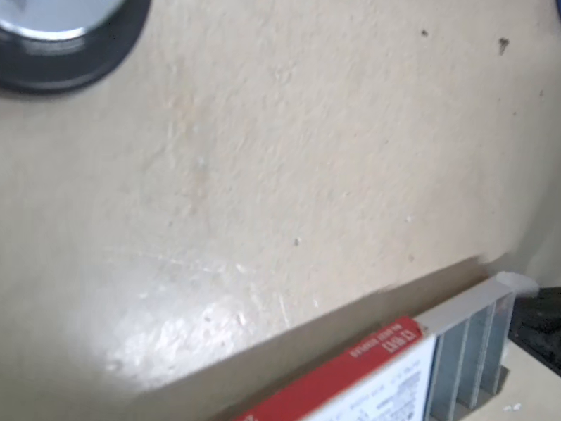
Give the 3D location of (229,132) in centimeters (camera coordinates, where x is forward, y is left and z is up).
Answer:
(9.4, 1.1, 1.4)

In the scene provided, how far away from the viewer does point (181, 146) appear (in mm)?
87

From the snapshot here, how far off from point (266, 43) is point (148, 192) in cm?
3.7

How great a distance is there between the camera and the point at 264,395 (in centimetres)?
11.1

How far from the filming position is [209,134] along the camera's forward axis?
0.298ft

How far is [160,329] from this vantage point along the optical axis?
90 mm

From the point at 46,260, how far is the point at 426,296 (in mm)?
112

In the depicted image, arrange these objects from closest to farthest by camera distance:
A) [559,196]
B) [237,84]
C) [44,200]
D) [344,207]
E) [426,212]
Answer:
[44,200]
[237,84]
[344,207]
[426,212]
[559,196]

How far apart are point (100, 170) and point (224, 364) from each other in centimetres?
4.8

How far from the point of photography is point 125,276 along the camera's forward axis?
84 mm

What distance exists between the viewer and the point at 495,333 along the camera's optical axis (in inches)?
6.13

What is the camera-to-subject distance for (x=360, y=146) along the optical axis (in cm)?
11.8

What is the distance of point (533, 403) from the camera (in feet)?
0.713

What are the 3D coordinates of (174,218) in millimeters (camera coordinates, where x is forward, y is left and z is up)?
(89, 21, -2)

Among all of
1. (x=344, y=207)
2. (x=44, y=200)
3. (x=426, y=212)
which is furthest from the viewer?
(x=426, y=212)

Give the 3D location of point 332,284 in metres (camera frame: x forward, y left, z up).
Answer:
(0.120, -0.012, -0.018)

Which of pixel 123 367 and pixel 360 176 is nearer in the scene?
pixel 123 367

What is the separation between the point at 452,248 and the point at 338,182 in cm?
5.7

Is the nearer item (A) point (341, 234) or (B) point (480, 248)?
(A) point (341, 234)

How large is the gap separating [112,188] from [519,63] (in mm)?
136

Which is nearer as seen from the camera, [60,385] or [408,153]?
[60,385]

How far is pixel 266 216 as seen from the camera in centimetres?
10.3

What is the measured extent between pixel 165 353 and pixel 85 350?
16 millimetres
